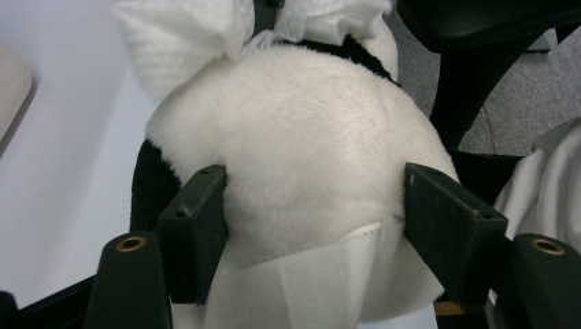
(1) Give me the range from the camera to the surface at column 66, row 299.
Solution: 6.1cm
(2) what's the gap in depth from the surface at column 352, row 291 to the surface at column 559, row 206
Solution: 14.6cm
(3) Quick sanity check: the surface at column 177, row 295 more than 4cm out from the camera?
Solution: yes
(4) How much distance separates the camera from the surface at column 76, row 98?
Solution: 27.3cm
(5) Looking at this photo, what's the depth of the surface at column 526, row 55?
Solution: 113.9cm
(6) Please report the distance between the lens and the surface at column 117, row 166.
Solution: 24.2cm
(7) Find the real distance, not the image one, between the surface at column 117, row 166 and the surface at column 66, row 299.
Solution: 20.6cm
